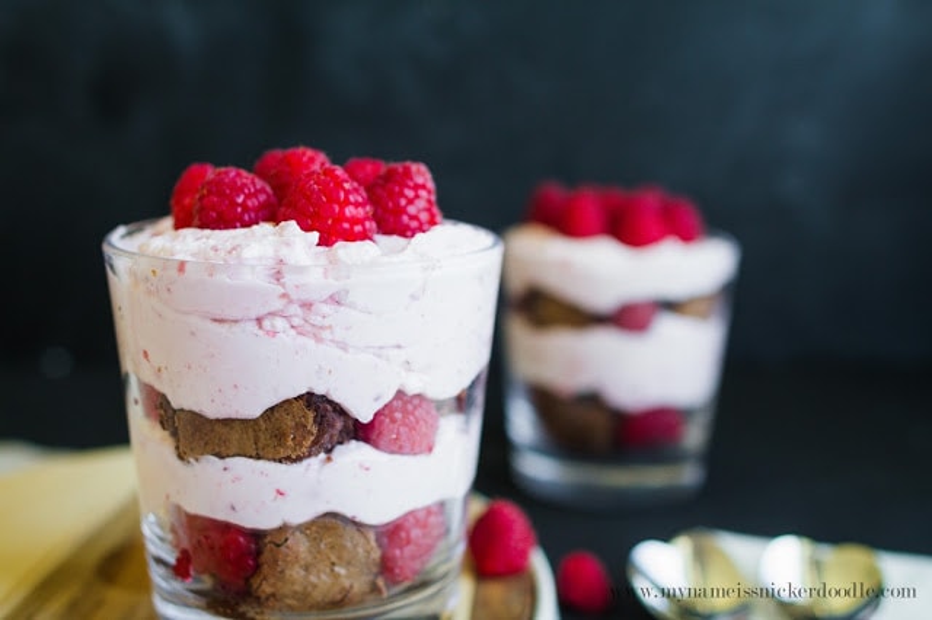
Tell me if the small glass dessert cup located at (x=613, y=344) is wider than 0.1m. No.
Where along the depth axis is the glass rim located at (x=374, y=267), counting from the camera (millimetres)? 340mm.
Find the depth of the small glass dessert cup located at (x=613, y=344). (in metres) 0.506m.
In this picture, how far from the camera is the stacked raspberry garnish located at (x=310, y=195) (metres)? 0.349m.
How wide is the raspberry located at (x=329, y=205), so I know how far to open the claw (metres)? 0.020m.
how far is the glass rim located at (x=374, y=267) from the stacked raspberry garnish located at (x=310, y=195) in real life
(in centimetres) 2.3cm.
